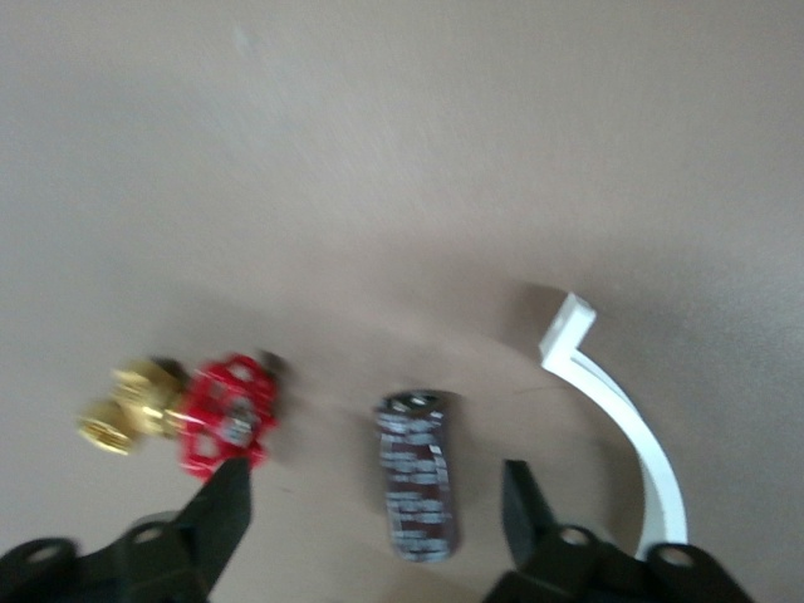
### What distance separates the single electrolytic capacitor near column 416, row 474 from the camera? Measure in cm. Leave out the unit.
17.9

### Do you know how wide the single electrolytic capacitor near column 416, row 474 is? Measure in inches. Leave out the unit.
1.0

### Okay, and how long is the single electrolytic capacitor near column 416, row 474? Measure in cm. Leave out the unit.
6.4

